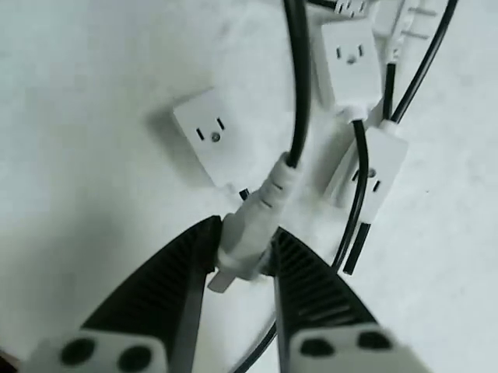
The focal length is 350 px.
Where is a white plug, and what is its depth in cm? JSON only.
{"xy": [346, 58], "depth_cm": 18.9}
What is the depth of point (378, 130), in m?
0.191
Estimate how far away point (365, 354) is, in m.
0.072
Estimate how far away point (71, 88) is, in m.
0.198
